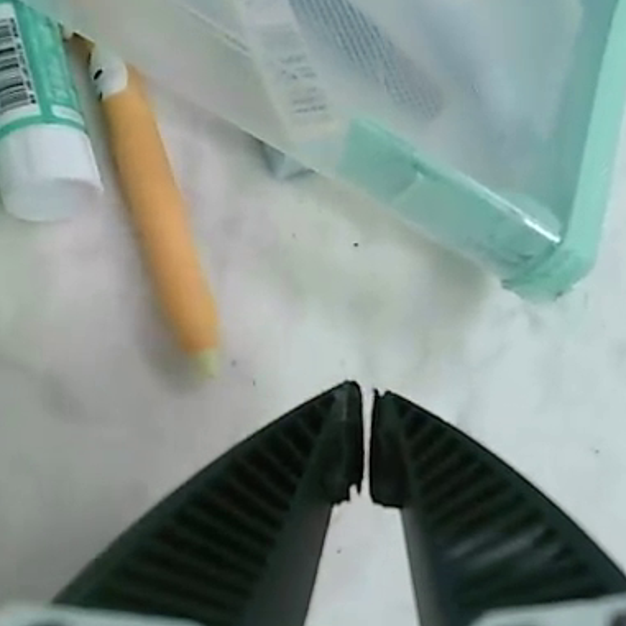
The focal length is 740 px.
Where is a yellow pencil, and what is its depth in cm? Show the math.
Location: (158, 222)
Endpoints: (103, 49), (210, 370)
Apparent size = √((210 − 103)² + (370 − 49)²) = 338 px
Actual size ≈ 7.6 cm
Distance = focal length × actual size ÷ apparent size = 740 × 7.6 ÷ 338 = 16.6 cm
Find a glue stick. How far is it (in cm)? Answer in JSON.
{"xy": [17, 91], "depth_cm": 14.8}
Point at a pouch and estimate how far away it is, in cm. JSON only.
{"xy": [607, 84], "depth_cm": 18.6}
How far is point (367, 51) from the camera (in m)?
0.199
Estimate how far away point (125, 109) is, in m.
0.164
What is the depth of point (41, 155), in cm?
14.7
